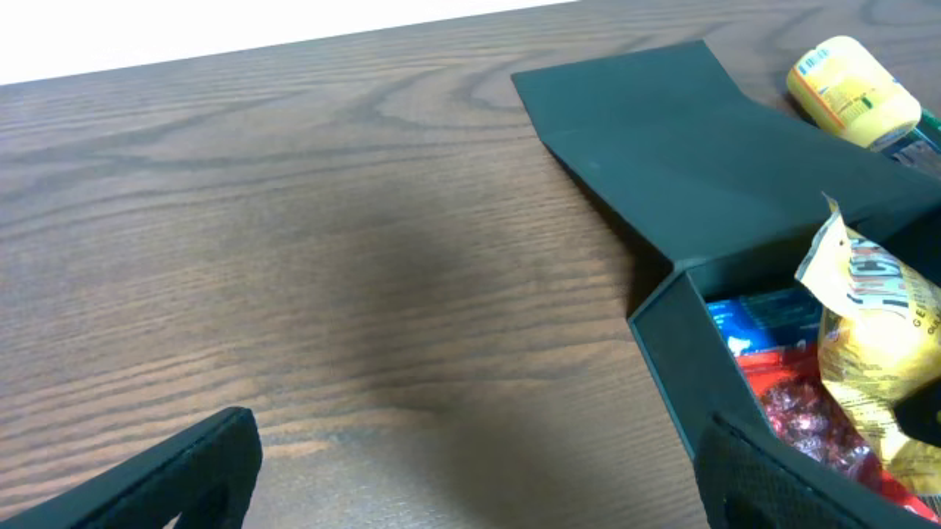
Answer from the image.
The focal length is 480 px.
**Question:** Please estimate how far the plump yellow packet lies ahead of the gripper tips along its pointing axis. Use centimetres. Reply in plain English.
**Answer:** It's 12 centimeters.

**Question:** Please estimate how far the box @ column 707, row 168 lies ahead of the gripper tips along its pointing axis. Use centimetres. Reply in plain English.
**Answer:** It's 26 centimeters.

**Question:** Relative to my fingertips, how far to the side is the plump yellow packet (centimetres)? Reply in plain English.
**Answer:** Estimate: 19 centimeters to the right.

**Question:** Does aligning the hand with the box involve moving right? (Y/N)
**Answer:** Y.

